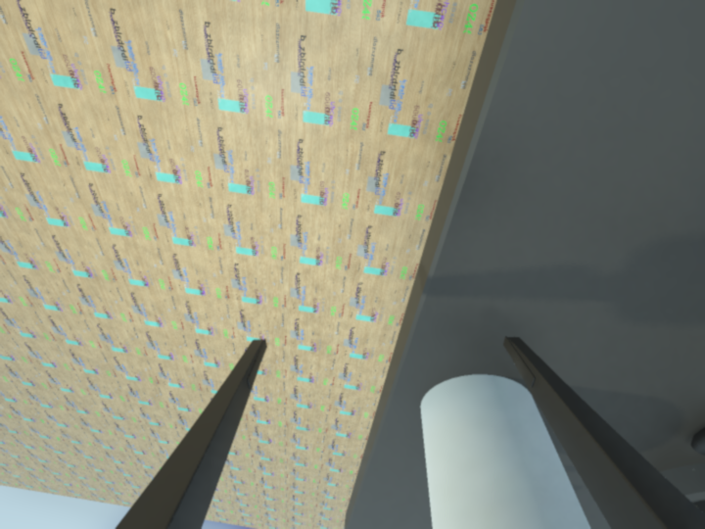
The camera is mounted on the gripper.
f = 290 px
I want to know how far the mug at (493,459) is from the camera. (in inches) 6.0 inches
which one is more distant pixel (186,268) or pixel (540,420) pixel (186,268)
Estimate how far from the lens pixel (433,192) is. (in inches) 41.9 inches
How far is pixel (592,394) from me, looking through this camera (inches)? 7.7 inches
Along the viewing direction, how far away is pixel (565,151) (inches)? 4.6 inches
how far is it pixel (4,129) to the mug at (493,459)
(in inches) 69.4 inches
Depth estimate for pixel (87,93), please. (in inches) 39.2 inches
Looking at this photo, what's the depth of pixel (4,129) (inches)? 43.0 inches
